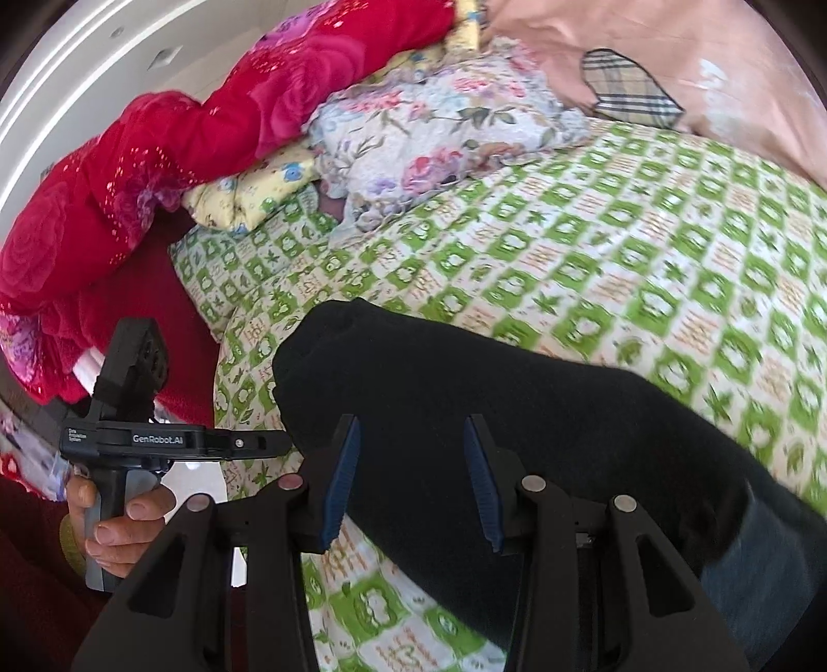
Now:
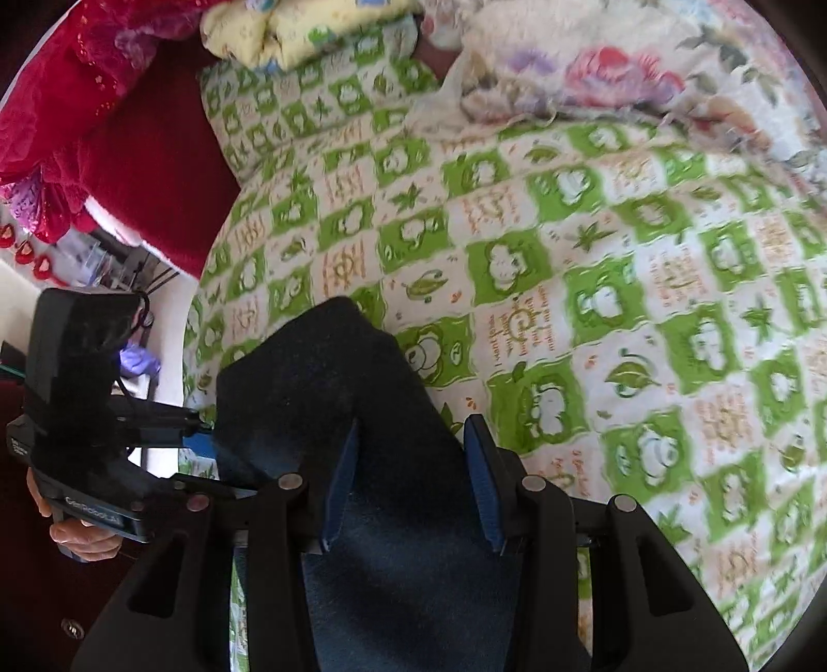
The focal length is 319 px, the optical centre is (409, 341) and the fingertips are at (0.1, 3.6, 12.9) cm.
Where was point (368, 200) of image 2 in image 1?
[326, 286]
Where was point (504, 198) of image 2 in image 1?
[393, 250]
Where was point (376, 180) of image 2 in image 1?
[326, 277]
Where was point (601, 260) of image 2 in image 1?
[444, 245]
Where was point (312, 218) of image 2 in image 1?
[295, 308]
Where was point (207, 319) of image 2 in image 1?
[235, 391]
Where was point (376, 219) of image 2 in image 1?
[335, 289]
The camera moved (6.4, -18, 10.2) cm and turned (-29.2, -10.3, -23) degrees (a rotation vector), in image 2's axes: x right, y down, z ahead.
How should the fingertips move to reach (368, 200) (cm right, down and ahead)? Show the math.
In image 1: (326, 286)
Lens distortion: small
Without the rotation = (326, 286) rotated by (29.2, 10.3, 23) degrees = (444, 65)
Parallax in y = 65 - 200 = -135 px
Pixels from centre = 65 - 341 = -276 px
Depth = (focal length * move down - pixels from centre * move ahead) / parallax = (319 * (-18) - (-276) * 10.2) / (-135) = (-5742 - (-2815.2)) / (-135) = -2926.8 / (-135) = 21.7 cm
Right of the camera: about -3.0 cm
Down from the camera: about -10.3 cm
Offset = (right, down, depth) - fingertips = (-3.0, -10.3, 21.7) - (0.1, 3.6, 12.9) = (-3.1, -13.9, 8.8) cm
Between the fingers? no
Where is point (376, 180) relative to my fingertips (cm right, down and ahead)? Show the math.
In image 1: (326, 277)
Lens distortion: small
Without the rotation = (326, 277) rotated by (29.2, 10.3, 23) degrees = (448, 51)
Parallax in y = 51 - 180 = -129 px
Pixels from centre = 51 - 341 = -290 px
Depth = (focal length * move down - pixels from centre * move ahead) / parallax = (319 * (-18) - (-290) * 10.2) / (-129) = (-5742 - (-2958)) / (-129) = -2784 / (-129) = 21.6 cm
Right of the camera: about -2.5 cm
Down from the camera: about -12.1 cm
Offset = (right, down, depth) - fingertips = (-2.5, -12.1, 21.6) - (0.1, 3.6, 12.9) = (-2.6, -15.7, 8.7) cm
Between the fingers? no
